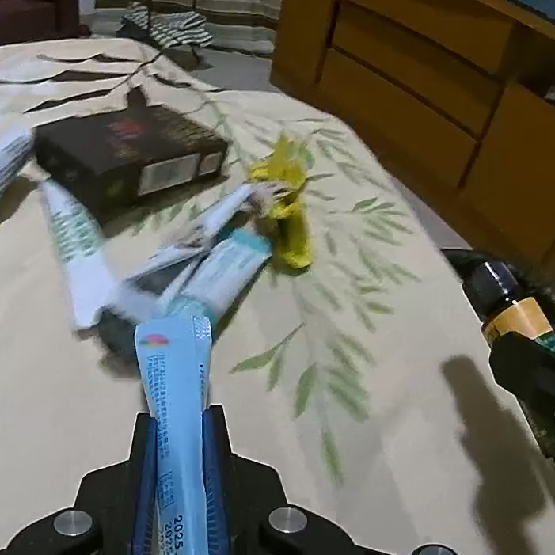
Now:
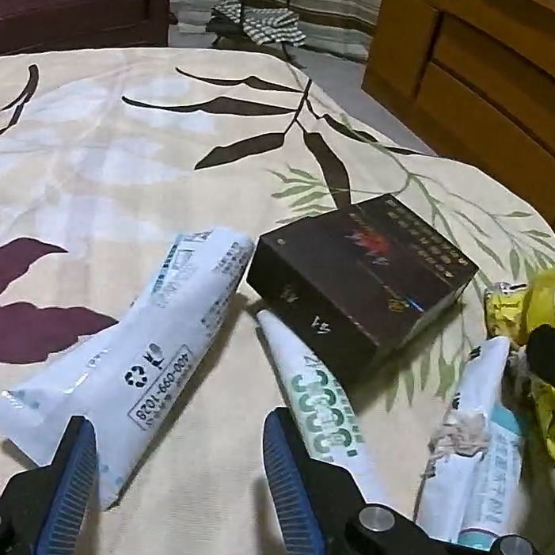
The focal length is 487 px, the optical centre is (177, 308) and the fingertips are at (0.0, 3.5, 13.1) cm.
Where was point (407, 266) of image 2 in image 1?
[152, 138]
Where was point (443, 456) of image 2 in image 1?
[163, 251]
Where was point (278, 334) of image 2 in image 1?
[50, 191]
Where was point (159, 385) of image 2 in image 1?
out of view
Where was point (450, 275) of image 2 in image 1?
[192, 143]
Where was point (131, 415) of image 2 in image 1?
out of view
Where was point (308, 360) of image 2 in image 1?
[69, 203]
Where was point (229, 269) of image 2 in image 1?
[12, 150]
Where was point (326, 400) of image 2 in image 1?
[76, 223]
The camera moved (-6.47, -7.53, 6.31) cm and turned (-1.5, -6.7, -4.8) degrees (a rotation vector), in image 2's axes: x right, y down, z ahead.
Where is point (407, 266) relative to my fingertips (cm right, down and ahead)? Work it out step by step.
In image 1: (152, 138)
Lens distortion: too large to triangulate
Depth ≈ 16.8 cm
Right of the camera ≈ 8.6 cm
Down from the camera ≈ -1.6 cm
Offset = (right, down, depth) − fingertips = (8.6, -1.6, 16.8) − (0.0, 3.5, 13.1) = (8.6, -5.1, 3.7) cm
Between the fingers? no
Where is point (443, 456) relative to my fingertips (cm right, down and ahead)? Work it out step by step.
In image 1: (163, 251)
Lens distortion: too large to triangulate
Depth ≈ 13.4 cm
Right of the camera ≈ 8.5 cm
Down from the camera ≈ 4.8 cm
Offset = (right, down, depth) − fingertips = (8.5, 4.8, 13.4) − (0.0, 3.5, 13.1) = (8.5, 1.3, 0.3) cm
Between the fingers? no
